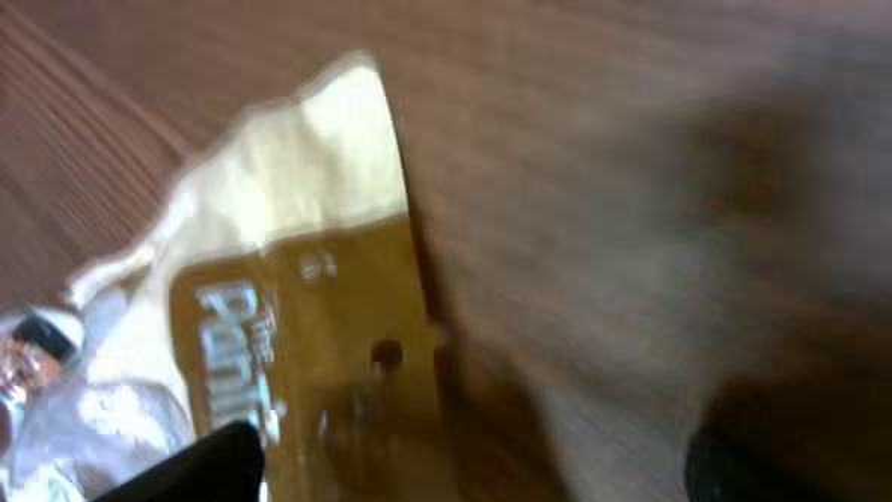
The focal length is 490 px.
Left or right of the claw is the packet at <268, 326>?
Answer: Left
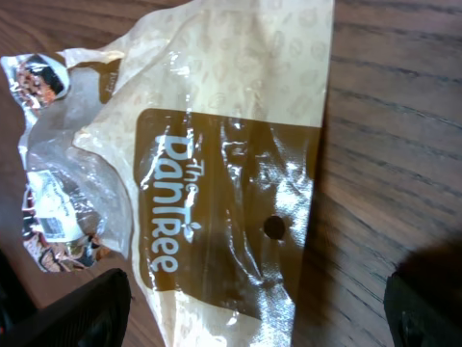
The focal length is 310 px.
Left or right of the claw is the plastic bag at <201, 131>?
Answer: Left
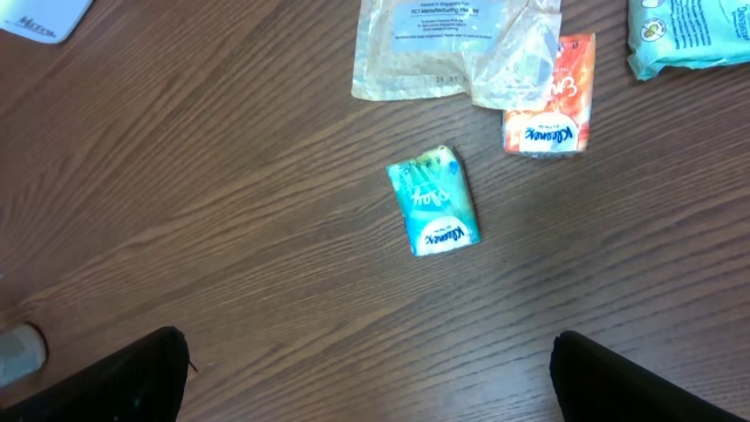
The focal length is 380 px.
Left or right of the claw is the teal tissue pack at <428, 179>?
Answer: Right
